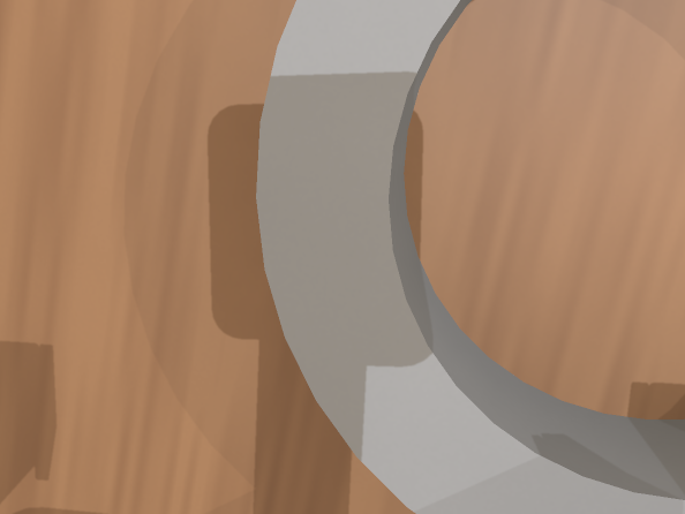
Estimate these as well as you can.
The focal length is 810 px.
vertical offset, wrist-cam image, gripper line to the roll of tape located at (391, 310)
1.2 cm up
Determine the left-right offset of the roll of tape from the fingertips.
0.8 cm right
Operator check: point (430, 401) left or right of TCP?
right
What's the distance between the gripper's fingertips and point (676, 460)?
approximately 5.4 cm
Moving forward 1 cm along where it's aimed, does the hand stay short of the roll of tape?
yep
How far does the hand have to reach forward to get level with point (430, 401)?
approximately 1.9 cm
